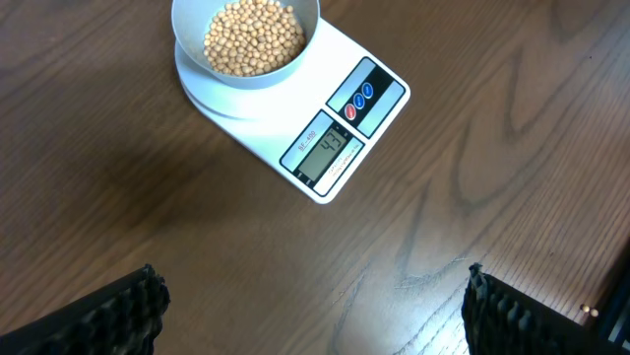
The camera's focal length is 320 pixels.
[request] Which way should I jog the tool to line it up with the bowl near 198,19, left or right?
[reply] Left.
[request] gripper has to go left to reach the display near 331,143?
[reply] Nope.
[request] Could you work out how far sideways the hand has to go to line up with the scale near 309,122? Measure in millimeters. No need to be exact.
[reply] 8 millimetres left.
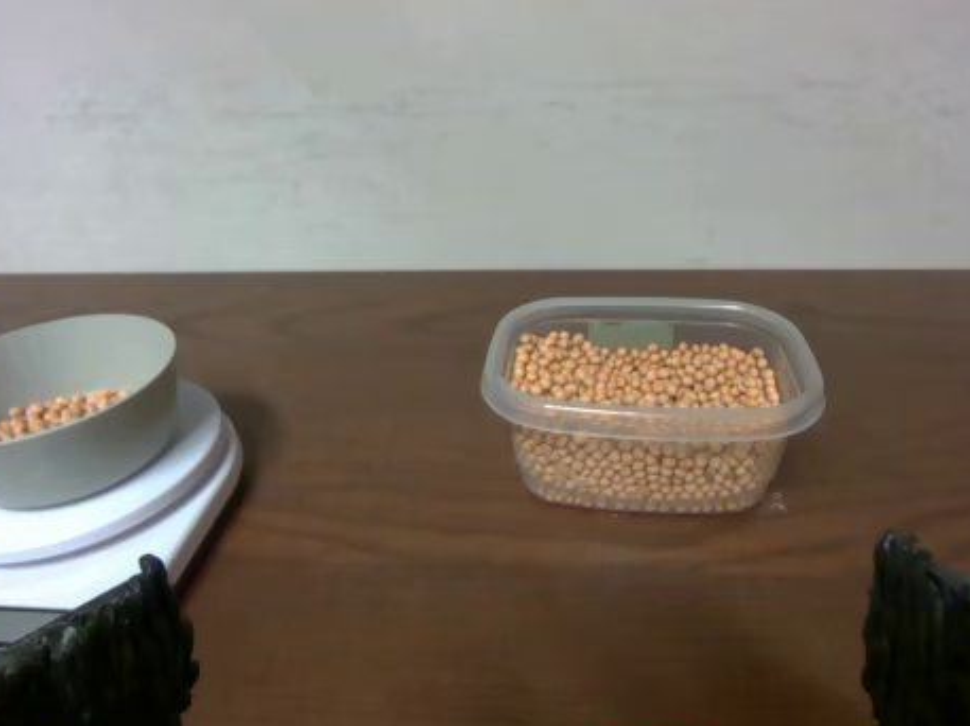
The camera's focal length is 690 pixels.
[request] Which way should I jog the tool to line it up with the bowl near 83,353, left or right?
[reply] Left.
